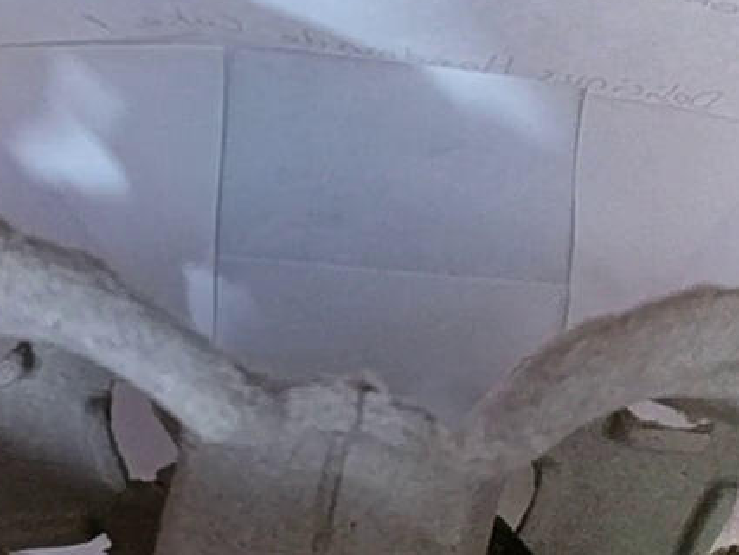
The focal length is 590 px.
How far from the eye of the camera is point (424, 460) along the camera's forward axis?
2.48 inches

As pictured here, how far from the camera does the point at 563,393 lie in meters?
0.06

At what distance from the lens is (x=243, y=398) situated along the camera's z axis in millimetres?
61

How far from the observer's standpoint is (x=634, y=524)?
9.3 centimetres

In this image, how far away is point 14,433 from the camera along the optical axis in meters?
0.08

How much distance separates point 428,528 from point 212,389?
0.093ft

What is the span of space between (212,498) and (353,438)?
17 mm

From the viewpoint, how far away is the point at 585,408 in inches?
2.49

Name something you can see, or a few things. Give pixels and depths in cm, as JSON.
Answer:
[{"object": "grey pulp cup carrier", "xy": [334, 498], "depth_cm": 6.1}]

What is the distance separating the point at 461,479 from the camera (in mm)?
63

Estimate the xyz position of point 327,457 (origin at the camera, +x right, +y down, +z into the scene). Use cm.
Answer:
(-0.4, 2.0, 6.2)

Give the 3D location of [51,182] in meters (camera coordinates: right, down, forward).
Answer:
(-0.063, -0.018, 0.103)

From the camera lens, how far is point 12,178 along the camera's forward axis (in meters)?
0.10

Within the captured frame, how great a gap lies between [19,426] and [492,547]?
0.07 m
